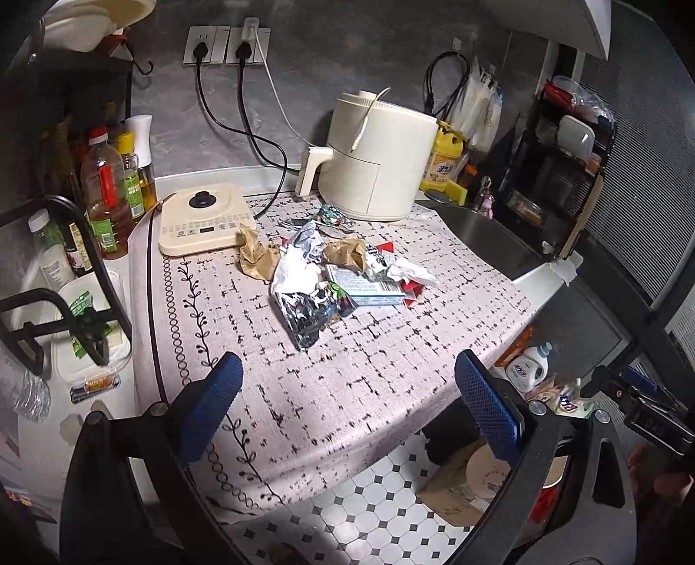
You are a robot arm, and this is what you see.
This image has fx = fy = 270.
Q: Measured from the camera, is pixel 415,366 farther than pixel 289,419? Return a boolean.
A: true
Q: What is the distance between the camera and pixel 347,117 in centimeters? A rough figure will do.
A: 45 centimeters
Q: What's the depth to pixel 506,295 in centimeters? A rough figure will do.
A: 48 centimeters
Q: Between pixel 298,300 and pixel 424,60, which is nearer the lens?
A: pixel 298,300
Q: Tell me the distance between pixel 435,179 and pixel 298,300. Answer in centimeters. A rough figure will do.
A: 70 centimeters
